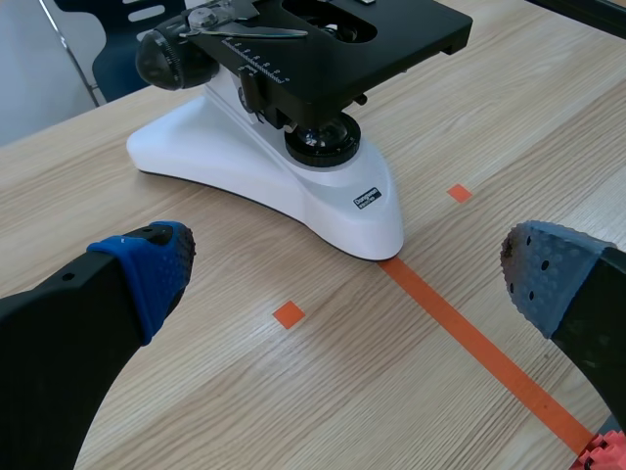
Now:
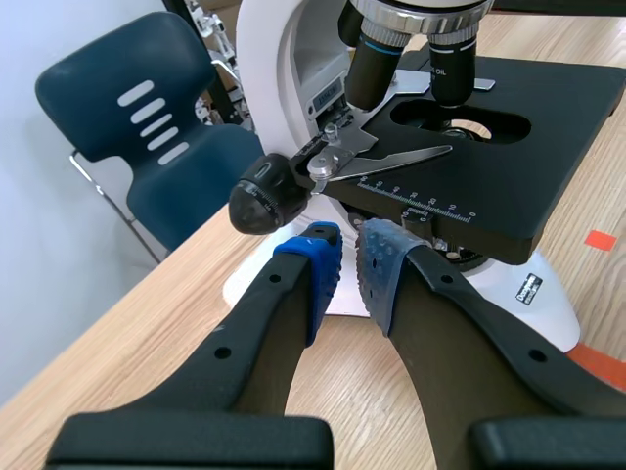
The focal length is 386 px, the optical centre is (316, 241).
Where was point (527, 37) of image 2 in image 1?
[500, 16]
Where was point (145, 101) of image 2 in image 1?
out of view
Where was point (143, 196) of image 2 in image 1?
[110, 66]
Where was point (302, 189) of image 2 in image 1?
[207, 56]
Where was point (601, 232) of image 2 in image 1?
[463, 187]
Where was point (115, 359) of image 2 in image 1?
[16, 178]
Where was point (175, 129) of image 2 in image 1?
[161, 8]
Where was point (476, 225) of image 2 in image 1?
[286, 88]
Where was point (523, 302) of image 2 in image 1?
[358, 205]
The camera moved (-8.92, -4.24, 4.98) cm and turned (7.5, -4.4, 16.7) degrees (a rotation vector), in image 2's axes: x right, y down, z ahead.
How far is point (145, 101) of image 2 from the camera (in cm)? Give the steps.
Match in image 1: out of view, so can't triangulate
Depth ~ 108.7 cm
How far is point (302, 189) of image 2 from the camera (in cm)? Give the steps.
Match in image 1: (207, 56)
Lens distortion: small
Without the rotation = (207, 56) rotated by (-7.5, 4.4, -16.7) degrees = (204, 149)
Disparity in x = 204 - 302 = -98 px
Pixels from centre = 204 - 316 = -112 px
Depth = (focal length * move right - pixels from centre * move ahead) / disparity = (386 * (-8.92) - (-112) * 4.98) / (-98) = (-3443.12 - (-557.76)) / (-98) = -2885.36 / (-98) = 29.4 cm
